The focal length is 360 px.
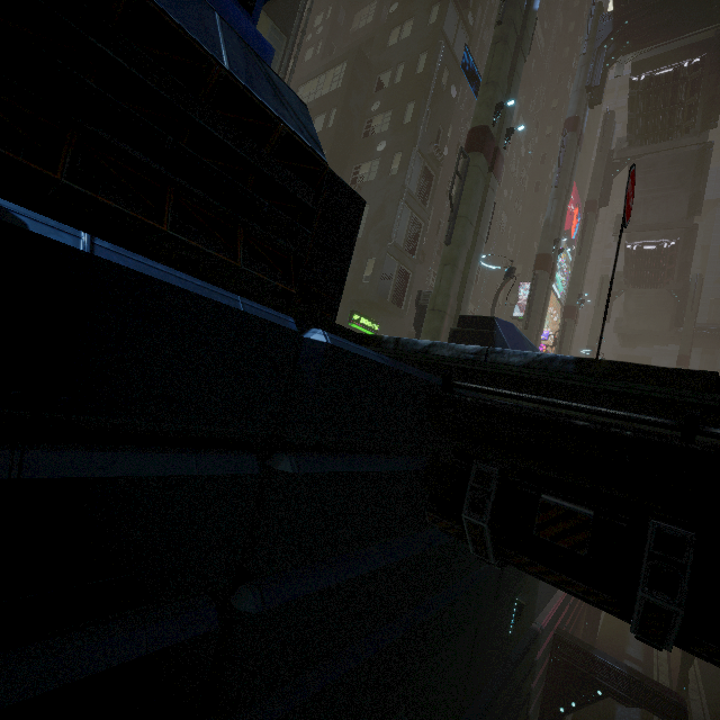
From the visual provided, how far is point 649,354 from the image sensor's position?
5319 centimetres

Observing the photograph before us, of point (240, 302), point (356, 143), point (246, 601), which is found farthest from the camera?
point (356, 143)

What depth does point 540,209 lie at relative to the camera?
3556 centimetres

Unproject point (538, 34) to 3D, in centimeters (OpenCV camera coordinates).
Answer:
(1597, -2918, 3225)

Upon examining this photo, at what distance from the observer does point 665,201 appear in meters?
30.5

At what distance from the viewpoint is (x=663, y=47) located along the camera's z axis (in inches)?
953

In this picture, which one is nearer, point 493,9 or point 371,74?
point 371,74

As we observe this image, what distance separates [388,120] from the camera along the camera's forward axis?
2038cm

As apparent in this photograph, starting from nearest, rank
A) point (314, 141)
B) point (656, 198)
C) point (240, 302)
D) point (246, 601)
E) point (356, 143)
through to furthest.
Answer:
point (240, 302) < point (246, 601) < point (314, 141) < point (356, 143) < point (656, 198)

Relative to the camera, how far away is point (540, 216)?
3591 centimetres

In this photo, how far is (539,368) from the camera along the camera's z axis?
2467mm

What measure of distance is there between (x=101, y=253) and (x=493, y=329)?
27.2 ft

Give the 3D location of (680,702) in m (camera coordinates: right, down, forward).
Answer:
(9.52, 10.18, 10.70)

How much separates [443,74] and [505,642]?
2568 centimetres

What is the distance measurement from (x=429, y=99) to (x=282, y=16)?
8111 mm

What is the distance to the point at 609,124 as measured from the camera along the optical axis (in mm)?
29797

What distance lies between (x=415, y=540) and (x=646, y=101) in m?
34.5

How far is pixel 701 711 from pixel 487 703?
21.3 m

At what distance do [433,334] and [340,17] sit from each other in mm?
29400

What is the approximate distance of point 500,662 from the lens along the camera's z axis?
27.8 ft

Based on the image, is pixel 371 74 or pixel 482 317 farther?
pixel 371 74

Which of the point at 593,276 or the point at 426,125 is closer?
the point at 426,125

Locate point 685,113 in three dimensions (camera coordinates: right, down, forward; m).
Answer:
(22.05, -16.72, 24.38)
